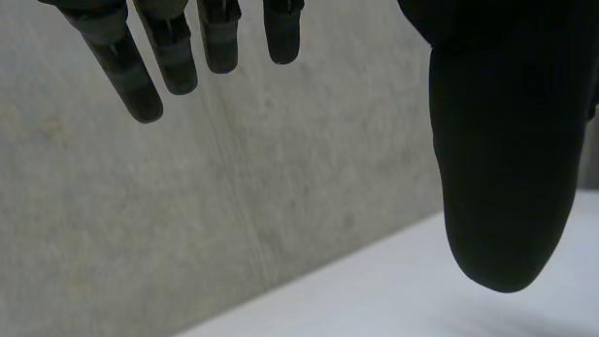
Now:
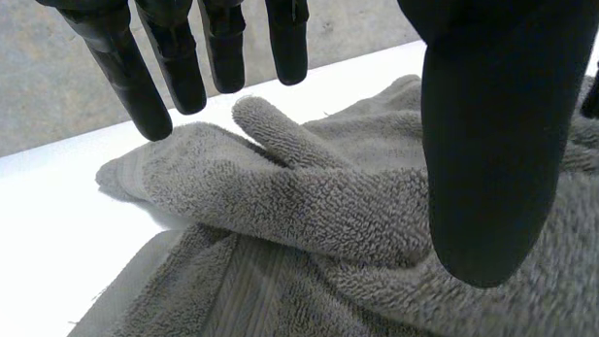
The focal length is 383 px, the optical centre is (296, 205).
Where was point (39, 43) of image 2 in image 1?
[83, 283]
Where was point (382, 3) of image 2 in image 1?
[395, 191]
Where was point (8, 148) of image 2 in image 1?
out of view
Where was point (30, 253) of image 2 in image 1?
out of view
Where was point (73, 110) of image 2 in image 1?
out of view
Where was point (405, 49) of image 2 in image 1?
[424, 229]
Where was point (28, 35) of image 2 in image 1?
[74, 278]
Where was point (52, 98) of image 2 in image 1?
[91, 332]
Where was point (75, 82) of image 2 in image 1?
[114, 312]
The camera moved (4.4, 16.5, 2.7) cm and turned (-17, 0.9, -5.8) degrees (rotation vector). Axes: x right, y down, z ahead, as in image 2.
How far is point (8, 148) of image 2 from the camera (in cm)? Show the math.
In image 1: out of view, so can't triangulate
Depth by eye ≈ 64.3 cm
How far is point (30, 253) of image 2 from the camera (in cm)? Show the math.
In image 1: out of view, so can't triangulate
Depth by eye ≈ 33.0 cm
